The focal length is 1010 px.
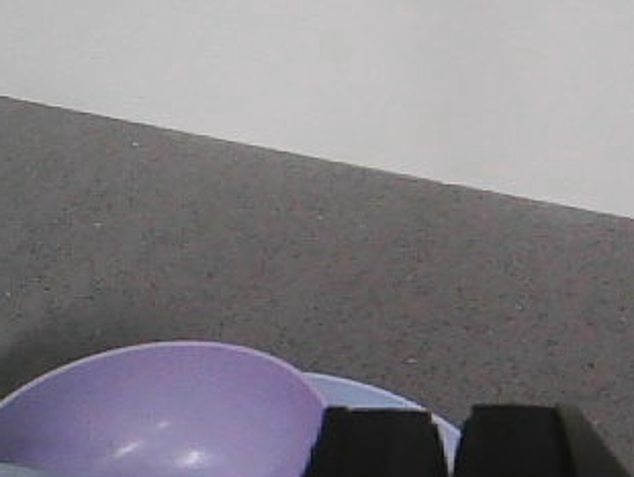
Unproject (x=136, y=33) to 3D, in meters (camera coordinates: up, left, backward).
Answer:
(0.154, 0.133, -0.787)

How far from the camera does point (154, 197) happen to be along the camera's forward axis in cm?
70.0

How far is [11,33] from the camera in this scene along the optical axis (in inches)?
33.04

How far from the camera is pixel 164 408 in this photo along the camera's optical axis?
1.437 feet

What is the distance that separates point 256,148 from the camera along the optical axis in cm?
77.6

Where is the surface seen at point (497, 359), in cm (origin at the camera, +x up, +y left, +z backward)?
(-6.4, -9.5, -52.7)

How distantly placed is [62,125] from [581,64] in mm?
402

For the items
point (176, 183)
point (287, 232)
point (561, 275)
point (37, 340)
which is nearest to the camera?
point (37, 340)

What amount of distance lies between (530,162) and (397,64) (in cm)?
11.4

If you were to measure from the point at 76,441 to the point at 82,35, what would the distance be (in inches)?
17.99

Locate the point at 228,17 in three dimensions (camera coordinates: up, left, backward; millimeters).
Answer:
(159, 63, -744)

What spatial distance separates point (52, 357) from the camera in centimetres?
54.2

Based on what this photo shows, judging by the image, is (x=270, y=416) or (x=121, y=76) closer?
(x=270, y=416)

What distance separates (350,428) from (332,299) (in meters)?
0.471

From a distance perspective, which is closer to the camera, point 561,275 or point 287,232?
point 561,275

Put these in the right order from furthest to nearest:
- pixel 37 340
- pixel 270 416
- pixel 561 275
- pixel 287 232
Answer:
pixel 287 232 → pixel 561 275 → pixel 37 340 → pixel 270 416

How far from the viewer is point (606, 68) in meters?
0.633

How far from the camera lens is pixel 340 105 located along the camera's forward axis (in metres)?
0.733

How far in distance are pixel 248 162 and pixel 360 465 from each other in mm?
653

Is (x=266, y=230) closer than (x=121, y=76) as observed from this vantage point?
Yes

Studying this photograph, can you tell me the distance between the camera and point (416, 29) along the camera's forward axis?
0.682 meters

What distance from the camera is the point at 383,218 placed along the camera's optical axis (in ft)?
2.206
